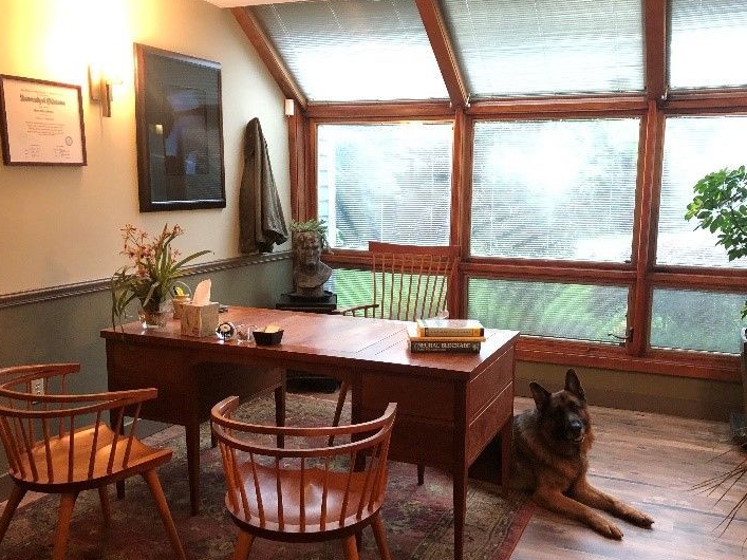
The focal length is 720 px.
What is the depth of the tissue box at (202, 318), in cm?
283.8
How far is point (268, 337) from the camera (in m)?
2.678
